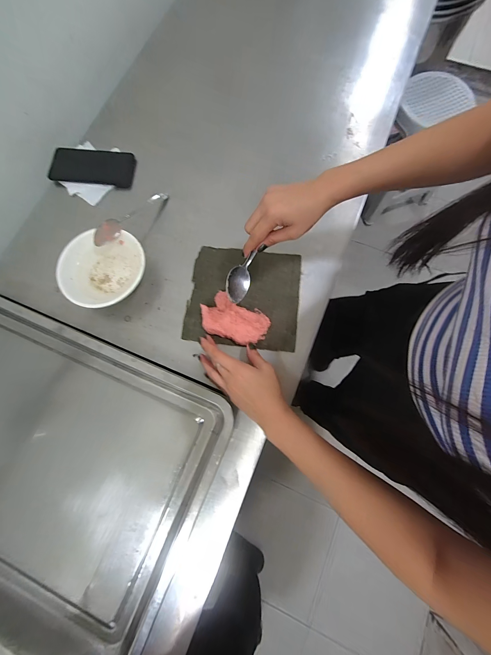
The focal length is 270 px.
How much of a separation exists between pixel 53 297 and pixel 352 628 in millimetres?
1513

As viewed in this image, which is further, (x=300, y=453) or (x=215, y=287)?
(x=215, y=287)

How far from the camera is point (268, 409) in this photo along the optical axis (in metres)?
0.37

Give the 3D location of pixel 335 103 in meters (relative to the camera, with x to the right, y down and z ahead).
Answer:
(0.197, -0.495, 0.584)

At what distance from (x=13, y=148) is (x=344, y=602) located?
69.15 inches

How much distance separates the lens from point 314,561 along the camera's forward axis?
1.14 m

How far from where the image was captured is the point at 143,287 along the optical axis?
490mm

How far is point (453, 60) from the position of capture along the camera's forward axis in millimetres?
1487

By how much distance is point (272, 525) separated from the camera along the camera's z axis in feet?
3.85

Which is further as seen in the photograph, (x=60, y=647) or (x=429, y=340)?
(x=60, y=647)

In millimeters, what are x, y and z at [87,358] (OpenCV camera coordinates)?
(-267, 52, 454)

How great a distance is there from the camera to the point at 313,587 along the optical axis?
109.5 cm

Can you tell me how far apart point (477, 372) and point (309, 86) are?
2.372 feet

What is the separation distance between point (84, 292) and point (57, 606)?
45.4cm

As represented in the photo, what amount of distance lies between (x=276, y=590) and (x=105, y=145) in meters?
1.52

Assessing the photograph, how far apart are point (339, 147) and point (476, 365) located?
0.56 metres

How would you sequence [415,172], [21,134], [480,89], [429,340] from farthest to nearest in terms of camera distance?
[480,89] → [21,134] → [415,172] → [429,340]

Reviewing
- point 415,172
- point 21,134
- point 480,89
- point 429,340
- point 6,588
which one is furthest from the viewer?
point 480,89

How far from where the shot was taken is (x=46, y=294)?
19.64 inches

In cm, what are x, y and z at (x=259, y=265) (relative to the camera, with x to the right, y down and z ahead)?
(2.4, -11.1, 47.7)

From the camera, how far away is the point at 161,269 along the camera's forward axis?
0.50 m

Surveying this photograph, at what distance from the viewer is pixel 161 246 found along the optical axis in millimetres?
510

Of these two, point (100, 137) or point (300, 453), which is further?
point (100, 137)
